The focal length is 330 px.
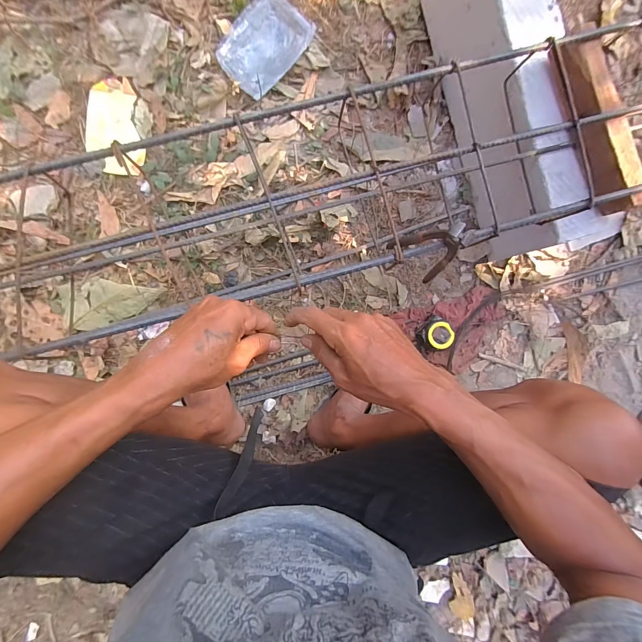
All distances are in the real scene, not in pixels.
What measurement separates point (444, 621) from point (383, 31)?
1.29m

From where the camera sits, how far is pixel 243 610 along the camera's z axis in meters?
0.26

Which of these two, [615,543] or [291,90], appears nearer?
[615,543]

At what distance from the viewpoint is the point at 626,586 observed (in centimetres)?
26.7

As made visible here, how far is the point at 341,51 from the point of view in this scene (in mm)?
700

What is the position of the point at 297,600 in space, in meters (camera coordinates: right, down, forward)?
(-0.021, 0.255, 0.296)

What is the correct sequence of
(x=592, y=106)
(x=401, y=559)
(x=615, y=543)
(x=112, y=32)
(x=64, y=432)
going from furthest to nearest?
(x=112, y=32), (x=592, y=106), (x=401, y=559), (x=615, y=543), (x=64, y=432)

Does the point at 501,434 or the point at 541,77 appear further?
the point at 541,77

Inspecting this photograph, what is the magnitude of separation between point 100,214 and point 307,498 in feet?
2.11

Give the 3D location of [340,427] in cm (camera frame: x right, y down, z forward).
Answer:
(3.7, 19.7, 60.2)

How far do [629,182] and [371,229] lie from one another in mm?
420

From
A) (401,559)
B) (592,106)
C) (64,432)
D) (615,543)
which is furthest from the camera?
(592,106)

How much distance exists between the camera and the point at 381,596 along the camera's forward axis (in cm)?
27.7

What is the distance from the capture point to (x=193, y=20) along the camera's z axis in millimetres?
677

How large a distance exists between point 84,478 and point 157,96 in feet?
2.30

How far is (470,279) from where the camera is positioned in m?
0.73

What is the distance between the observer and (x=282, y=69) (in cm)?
68.1

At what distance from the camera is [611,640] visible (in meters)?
0.22

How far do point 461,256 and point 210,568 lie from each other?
689mm

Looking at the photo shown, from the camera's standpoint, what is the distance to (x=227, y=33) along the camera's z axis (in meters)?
0.67

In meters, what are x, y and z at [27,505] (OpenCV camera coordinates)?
(-0.212, 0.135, 0.241)

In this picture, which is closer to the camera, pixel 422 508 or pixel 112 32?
pixel 422 508

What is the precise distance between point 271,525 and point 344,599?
0.381 feet
